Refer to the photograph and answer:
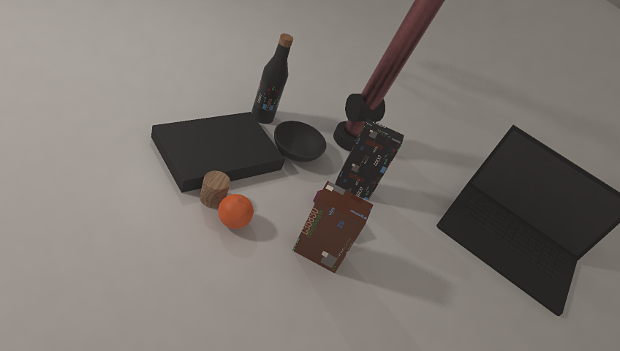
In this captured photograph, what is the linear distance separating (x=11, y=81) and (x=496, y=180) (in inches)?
45.90

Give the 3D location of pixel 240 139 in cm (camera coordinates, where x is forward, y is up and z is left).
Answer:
(105.6, 8.2, 15.6)

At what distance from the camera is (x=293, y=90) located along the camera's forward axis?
1329 millimetres

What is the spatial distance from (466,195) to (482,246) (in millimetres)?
167

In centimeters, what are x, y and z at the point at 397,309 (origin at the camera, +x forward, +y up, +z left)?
(90.6, -26.0, -17.0)

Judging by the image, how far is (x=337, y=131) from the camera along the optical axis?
1.204m

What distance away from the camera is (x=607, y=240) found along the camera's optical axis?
129.6 cm

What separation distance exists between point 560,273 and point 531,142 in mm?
321

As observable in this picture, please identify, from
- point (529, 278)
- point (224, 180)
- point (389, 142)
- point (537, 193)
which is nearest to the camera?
point (224, 180)

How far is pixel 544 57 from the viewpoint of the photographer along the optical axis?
218.4cm

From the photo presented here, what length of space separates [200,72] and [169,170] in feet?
1.255

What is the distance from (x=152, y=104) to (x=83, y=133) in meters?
0.182

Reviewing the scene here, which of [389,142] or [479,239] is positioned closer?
[389,142]

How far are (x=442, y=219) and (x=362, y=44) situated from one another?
0.809 meters

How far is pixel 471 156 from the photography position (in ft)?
4.529

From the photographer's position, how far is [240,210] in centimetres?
88.0

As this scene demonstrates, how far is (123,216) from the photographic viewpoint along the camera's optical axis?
860mm

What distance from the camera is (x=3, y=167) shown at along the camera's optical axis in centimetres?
85.2

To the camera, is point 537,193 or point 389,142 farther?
point 537,193

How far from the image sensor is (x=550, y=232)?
1.182m

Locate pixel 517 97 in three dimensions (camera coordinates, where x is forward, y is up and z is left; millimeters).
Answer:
(1772, 296, -788)

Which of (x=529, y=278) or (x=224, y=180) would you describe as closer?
(x=224, y=180)

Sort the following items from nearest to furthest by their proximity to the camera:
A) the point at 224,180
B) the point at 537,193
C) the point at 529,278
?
the point at 224,180 → the point at 529,278 → the point at 537,193
